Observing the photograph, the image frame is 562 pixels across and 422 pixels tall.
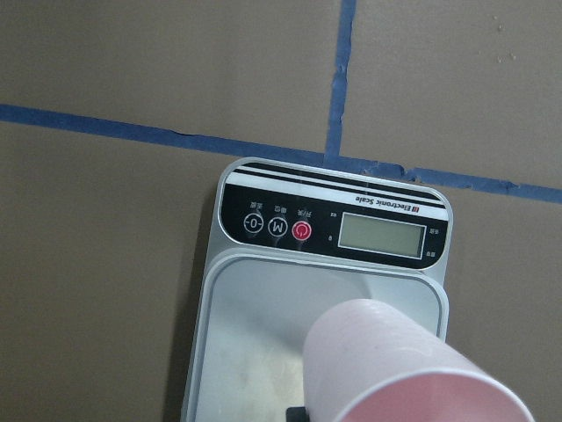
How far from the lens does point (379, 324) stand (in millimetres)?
183

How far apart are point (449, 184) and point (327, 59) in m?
0.12

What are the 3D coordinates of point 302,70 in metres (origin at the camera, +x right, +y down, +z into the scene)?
(0.014, -0.092, 0.263)

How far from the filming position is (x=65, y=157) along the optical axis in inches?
9.60

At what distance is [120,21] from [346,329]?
22.0cm

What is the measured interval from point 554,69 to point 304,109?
0.18m

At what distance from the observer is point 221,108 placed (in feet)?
0.84

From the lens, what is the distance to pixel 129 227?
250 mm

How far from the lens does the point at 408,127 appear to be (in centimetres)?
27.4

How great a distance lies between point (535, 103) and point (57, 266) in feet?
1.10

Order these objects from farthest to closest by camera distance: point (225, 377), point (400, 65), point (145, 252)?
1. point (400, 65)
2. point (145, 252)
3. point (225, 377)

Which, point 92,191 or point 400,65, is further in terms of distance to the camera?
point 400,65

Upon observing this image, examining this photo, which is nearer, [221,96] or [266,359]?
[266,359]

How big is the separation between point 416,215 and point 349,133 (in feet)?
0.23

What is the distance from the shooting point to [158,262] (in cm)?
25.2

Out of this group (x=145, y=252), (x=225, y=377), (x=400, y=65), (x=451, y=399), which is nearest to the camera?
(x=451, y=399)

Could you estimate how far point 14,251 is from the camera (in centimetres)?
24.1

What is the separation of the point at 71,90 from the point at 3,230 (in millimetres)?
92

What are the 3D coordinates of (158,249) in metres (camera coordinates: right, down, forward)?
(-0.076, 0.022, 0.252)

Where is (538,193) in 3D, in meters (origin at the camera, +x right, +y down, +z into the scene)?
(0.182, -0.014, 0.288)

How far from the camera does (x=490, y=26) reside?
28.1 cm

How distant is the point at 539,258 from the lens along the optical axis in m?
0.29
